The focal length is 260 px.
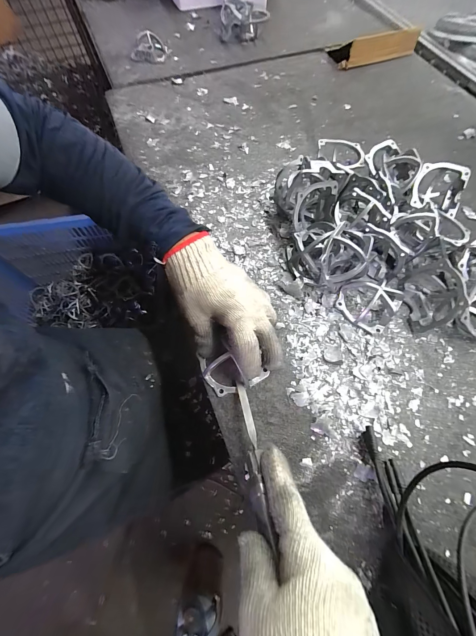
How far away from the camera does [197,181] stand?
495mm

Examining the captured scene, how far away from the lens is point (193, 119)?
58.2 centimetres

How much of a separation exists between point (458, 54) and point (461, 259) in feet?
2.316

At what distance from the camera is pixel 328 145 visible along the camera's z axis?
0.501 metres

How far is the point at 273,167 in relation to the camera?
20.48 inches

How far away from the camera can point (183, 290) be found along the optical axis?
307 mm

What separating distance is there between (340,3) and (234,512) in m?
1.760

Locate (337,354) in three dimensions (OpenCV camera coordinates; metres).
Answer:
(0.138, 0.050, 0.360)

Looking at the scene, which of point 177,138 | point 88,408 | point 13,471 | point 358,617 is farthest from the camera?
point 177,138

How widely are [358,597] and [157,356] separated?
406 mm

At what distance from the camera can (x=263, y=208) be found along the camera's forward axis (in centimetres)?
47.4

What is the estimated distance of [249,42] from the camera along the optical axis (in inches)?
29.18

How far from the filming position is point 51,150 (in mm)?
267

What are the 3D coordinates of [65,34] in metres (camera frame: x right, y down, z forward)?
(-1.040, -1.707, 1.570)

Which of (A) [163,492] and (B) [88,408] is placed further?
(A) [163,492]

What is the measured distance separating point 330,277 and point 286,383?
0.527 ft

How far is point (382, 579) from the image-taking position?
9.96 inches

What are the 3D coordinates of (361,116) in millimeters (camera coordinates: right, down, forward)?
(287, -468, 605)

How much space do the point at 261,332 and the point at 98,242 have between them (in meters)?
0.971

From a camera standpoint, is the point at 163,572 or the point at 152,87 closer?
the point at 152,87

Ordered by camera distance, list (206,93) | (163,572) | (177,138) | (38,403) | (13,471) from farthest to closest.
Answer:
(163,572) → (206,93) → (177,138) → (38,403) → (13,471)

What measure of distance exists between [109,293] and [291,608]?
40.93 inches

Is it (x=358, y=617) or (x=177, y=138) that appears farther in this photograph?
(x=177, y=138)
